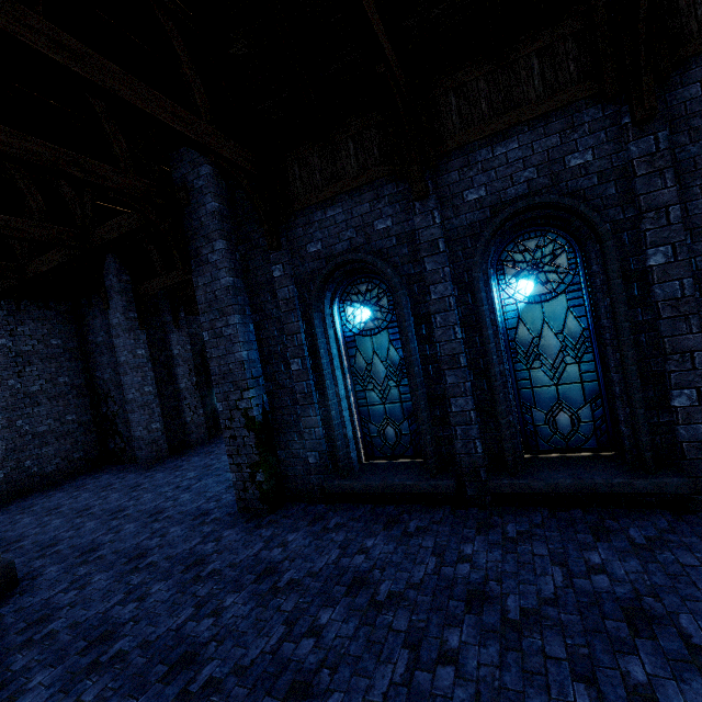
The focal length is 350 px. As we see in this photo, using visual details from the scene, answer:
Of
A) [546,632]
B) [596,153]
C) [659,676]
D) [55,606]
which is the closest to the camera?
[659,676]

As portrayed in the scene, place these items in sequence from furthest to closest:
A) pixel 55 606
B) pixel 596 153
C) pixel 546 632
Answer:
pixel 55 606, pixel 596 153, pixel 546 632

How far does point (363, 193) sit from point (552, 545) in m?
6.20

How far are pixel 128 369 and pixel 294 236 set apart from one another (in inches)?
407

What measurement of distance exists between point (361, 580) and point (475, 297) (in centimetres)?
450

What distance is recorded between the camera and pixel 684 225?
4625 millimetres

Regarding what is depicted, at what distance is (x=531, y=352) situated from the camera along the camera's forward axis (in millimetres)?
5840

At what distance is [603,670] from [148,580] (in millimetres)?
6094

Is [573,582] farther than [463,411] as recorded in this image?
No

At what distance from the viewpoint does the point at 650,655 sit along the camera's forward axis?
3.04 m

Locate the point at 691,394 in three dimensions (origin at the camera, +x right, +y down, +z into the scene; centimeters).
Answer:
(456, 58, 470)

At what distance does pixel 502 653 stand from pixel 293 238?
681 centimetres

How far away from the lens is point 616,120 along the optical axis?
15.8 ft

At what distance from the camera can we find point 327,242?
22.1ft

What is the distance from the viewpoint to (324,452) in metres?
7.10

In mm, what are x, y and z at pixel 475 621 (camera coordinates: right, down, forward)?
(1318, 2862, 3715)

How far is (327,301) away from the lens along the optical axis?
6.86m

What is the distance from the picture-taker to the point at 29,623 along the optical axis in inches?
201

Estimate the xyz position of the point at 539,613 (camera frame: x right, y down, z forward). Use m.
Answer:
(1.96, 2.74, 3.66)

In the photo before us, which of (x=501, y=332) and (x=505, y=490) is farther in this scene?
(x=501, y=332)

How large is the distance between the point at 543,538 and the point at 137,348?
14.4 m

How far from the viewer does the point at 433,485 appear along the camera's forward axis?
5.91 metres

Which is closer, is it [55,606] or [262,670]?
[262,670]
